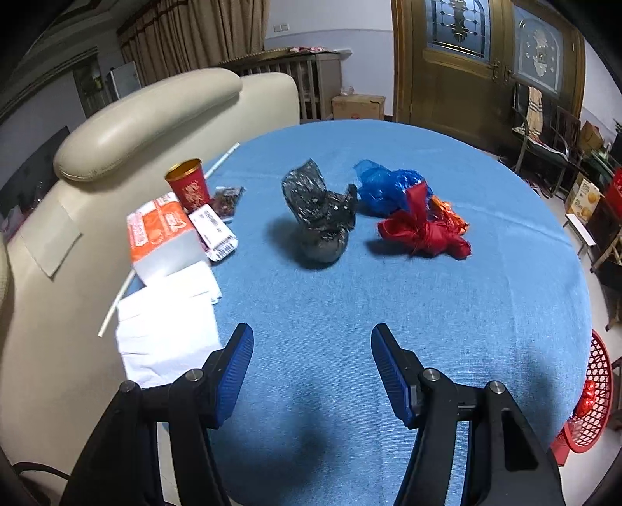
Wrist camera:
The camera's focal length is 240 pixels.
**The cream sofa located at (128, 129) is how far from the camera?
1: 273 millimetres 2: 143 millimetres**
1

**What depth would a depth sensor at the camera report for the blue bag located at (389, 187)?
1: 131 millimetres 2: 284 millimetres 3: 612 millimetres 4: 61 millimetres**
2

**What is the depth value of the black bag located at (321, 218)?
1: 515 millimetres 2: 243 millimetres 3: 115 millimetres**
2

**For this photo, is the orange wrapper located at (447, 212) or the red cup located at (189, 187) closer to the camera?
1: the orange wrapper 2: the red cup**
1

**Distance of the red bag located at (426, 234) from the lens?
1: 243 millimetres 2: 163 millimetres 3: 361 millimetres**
1

